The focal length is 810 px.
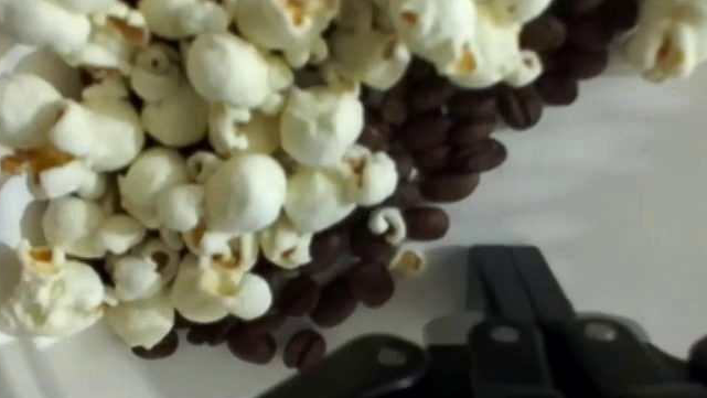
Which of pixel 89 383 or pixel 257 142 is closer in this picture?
pixel 257 142

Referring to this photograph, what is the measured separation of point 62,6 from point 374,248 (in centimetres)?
7.3

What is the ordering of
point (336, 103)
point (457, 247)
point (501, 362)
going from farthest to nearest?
point (457, 247) > point (336, 103) > point (501, 362)

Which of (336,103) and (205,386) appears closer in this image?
(336,103)

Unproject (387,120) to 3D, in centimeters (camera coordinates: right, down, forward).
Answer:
(0.7, -1.5, 15.4)

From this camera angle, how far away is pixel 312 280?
166 millimetres

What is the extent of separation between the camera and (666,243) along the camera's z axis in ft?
0.55

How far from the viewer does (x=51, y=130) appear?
144 millimetres

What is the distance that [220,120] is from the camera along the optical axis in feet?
0.48

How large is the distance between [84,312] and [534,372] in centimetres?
9.0

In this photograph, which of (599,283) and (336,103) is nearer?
(336,103)

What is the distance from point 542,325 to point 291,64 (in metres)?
0.06

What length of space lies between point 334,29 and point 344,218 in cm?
3.7

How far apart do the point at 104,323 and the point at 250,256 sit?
0.139 feet

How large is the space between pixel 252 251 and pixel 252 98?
0.03m

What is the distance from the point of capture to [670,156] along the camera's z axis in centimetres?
16.3

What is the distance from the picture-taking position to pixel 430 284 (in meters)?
0.17

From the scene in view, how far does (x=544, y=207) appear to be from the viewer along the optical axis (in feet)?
0.55

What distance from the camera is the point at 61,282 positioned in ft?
0.51

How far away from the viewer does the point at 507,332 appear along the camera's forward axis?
0.420 feet

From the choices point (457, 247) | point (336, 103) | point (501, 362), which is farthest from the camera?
point (457, 247)

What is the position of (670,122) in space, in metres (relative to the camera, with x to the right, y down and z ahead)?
(0.063, -0.015, 0.162)

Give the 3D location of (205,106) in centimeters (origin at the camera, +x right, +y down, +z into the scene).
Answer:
(-2.7, -1.7, 15.1)
